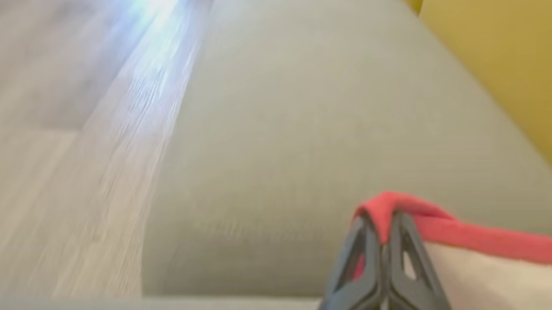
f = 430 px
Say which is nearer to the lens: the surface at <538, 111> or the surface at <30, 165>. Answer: The surface at <538, 111>
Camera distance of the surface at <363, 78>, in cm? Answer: 69.0 centimetres
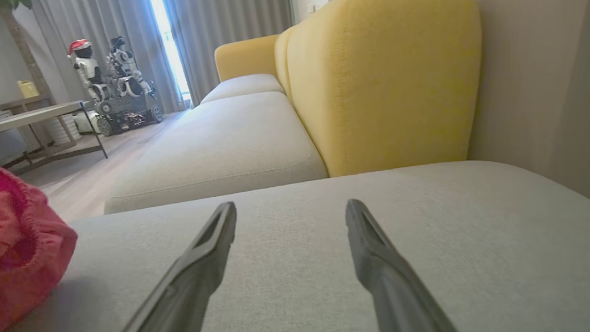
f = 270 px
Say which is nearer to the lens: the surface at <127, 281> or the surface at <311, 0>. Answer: The surface at <127, 281>
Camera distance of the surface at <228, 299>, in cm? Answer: 24.7 centimetres
